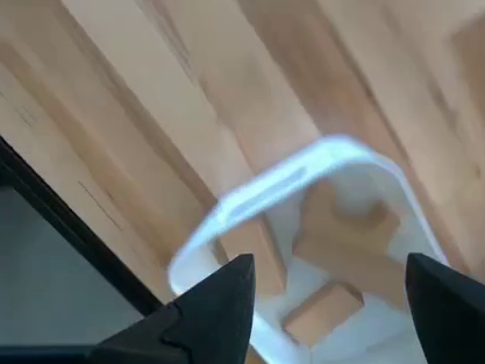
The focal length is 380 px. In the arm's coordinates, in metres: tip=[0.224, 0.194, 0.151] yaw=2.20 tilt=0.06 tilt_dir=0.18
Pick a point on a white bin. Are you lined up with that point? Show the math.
White bin: pixel (268, 193)
Going straight down, the gripper lands at: (320, 136)
Error right in the picture ≈ -0.035 m
Error up in the picture ≈ -0.035 m
Picture right, in the arm's axes = (cos(yaw), sin(yaw)) = (cos(2.20), sin(2.20)) = (-0.589, 0.808)
Picture up, in the arm's axes = (-sin(yaw), cos(yaw)) = (-0.808, -0.589)
Move = error right × picture right + error up × picture up = -0.035 × (-0.589, 0.808) + (-0.035) × (-0.808, -0.589) = (0.049, -0.008) m
Goal = tip + move = (0.224, 0.194) + (0.049, -0.008) = (0.273, 0.186) m
Distance to move = √(0.049² + (-0.008)²) = 0.050 m
Lined up (within 0.02 m)? 0.050 ≥ 0.02, so no
